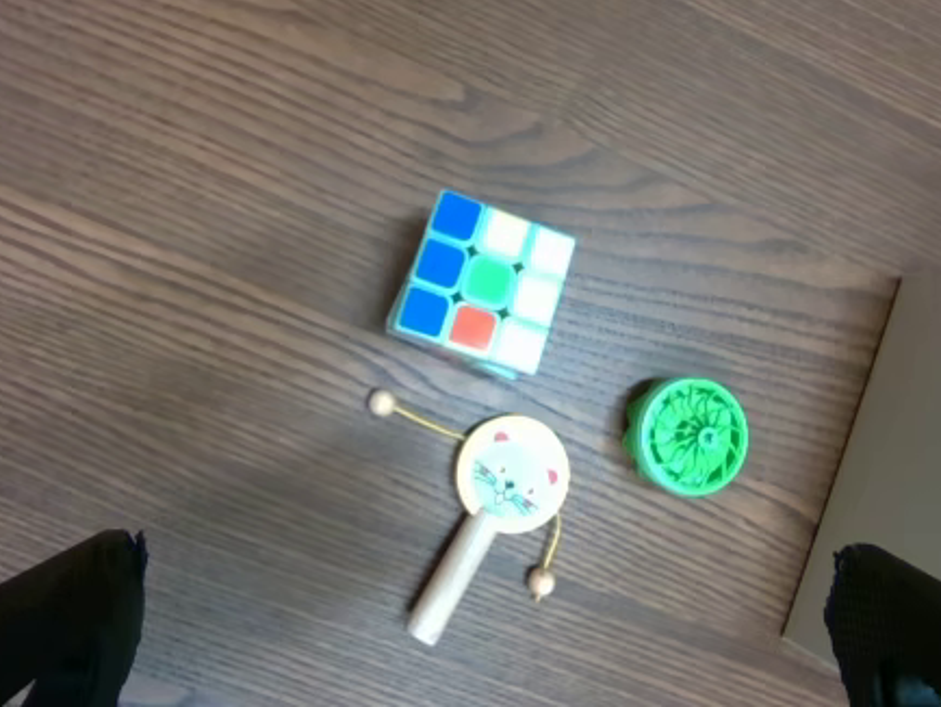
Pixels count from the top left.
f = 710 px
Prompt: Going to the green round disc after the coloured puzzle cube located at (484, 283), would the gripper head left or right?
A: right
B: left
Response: A

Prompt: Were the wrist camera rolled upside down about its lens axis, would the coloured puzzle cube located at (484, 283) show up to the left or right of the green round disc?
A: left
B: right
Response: B

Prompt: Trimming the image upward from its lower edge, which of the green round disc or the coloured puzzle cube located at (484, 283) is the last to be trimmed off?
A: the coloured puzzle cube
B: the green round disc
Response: A

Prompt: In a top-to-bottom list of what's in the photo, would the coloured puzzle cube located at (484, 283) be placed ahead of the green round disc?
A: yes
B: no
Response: A

